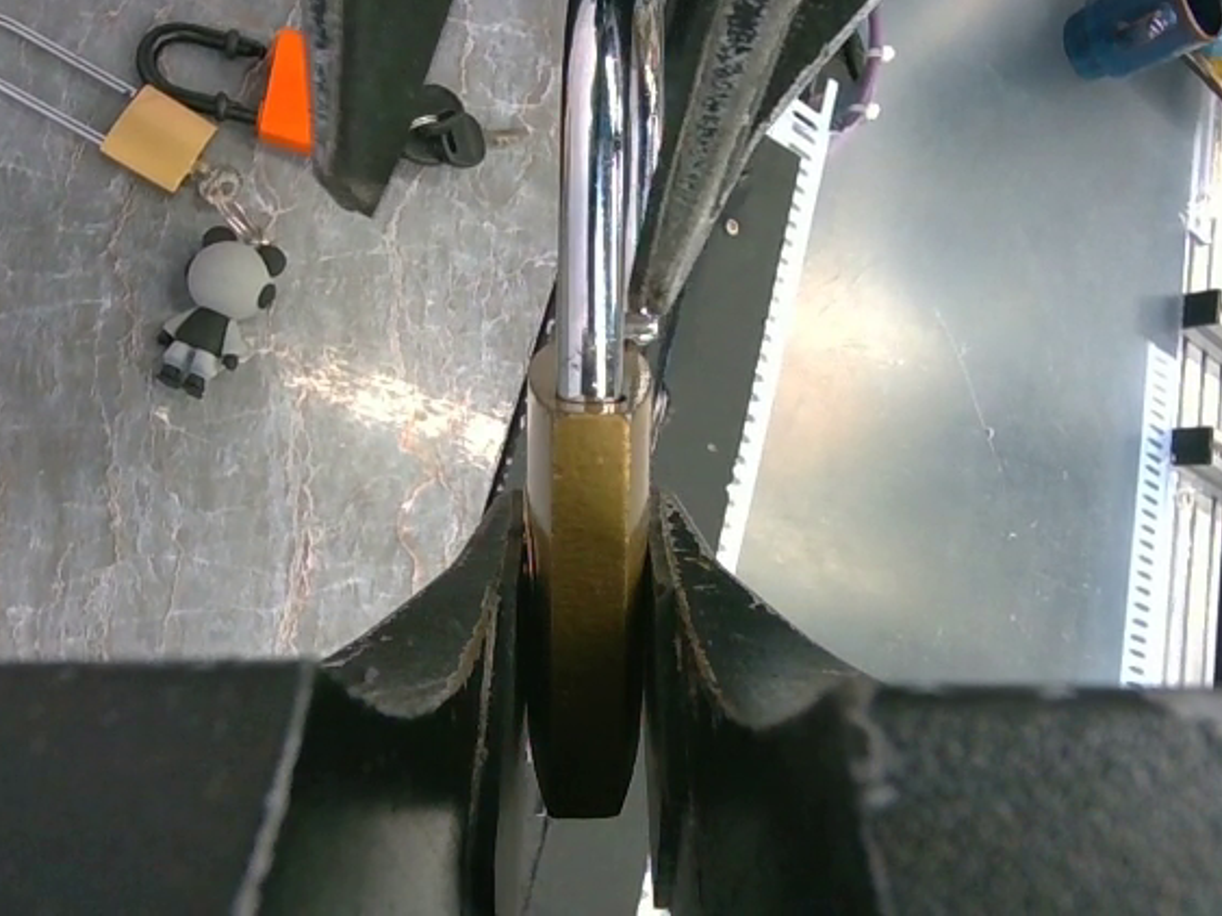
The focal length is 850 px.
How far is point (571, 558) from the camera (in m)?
0.098
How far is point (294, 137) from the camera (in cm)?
30.5
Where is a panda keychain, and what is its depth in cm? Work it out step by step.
Pixel: (233, 274)
Edge pixels: (187, 276), (274, 299)
Span in the image = √((274 − 187)² + (299 − 276)²) = 90 px
Actual span ≈ 2.9 cm
Depth = focal length × actual span / span in the image = 850 × 2.9 / 90 = 27.4 cm
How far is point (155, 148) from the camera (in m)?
0.286
